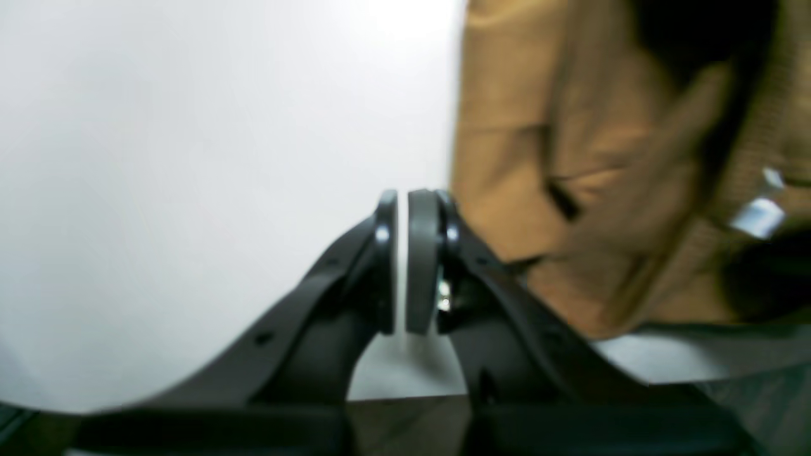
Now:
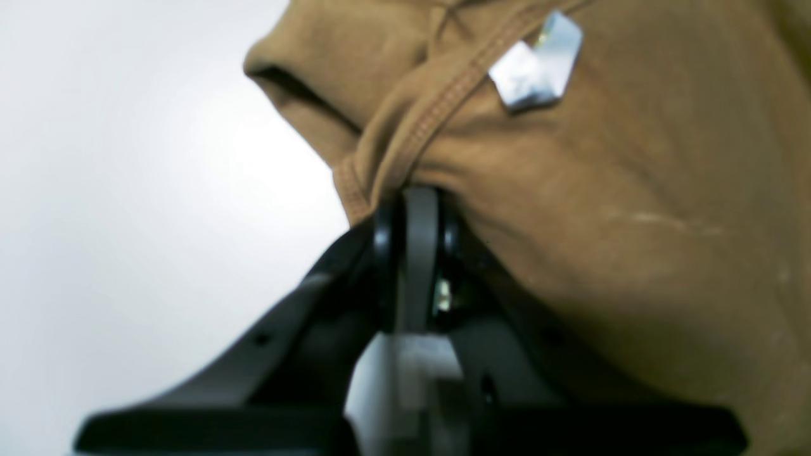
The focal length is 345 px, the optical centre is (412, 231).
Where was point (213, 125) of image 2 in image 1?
out of view
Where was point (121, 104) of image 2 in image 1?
out of view
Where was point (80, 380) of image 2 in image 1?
out of view
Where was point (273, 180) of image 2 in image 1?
out of view
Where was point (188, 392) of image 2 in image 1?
on the gripper
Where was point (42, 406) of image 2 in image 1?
out of view
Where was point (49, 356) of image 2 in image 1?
out of view
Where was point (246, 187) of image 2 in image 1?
out of view
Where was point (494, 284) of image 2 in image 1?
on the gripper
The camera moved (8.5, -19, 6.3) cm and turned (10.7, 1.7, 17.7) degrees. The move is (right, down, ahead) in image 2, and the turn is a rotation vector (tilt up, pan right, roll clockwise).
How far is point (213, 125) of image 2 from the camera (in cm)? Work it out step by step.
In image 1: out of view, so can't triangulate
Depth ~ 11.9 cm
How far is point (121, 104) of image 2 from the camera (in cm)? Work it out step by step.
In image 1: out of view, so can't triangulate
Depth ~ 11.8 cm
